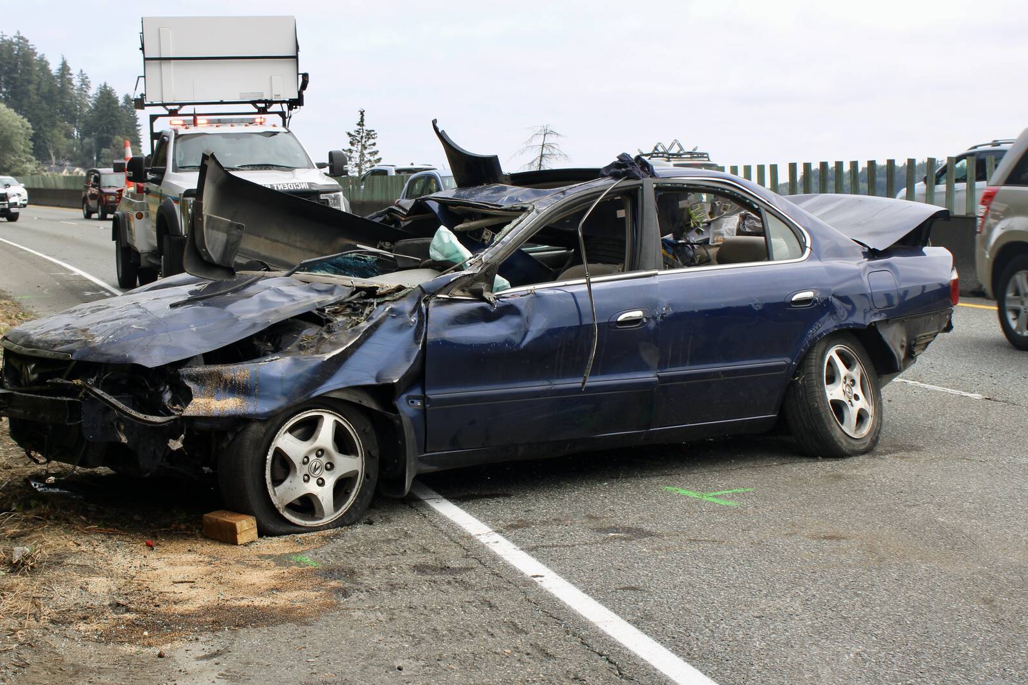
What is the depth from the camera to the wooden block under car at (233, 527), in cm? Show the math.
Edge pixels: (202, 521), (257, 533)
Actual size across the view: about 24.2 cm
Size in pixels = sqrt((257 - 202)^2 + (533 - 521)^2) = 56 px
Focal length: about 1220 px
Distance = focal length * actual size / size in pixels = 1220 * 24.2 / 56 = 527.2 cm
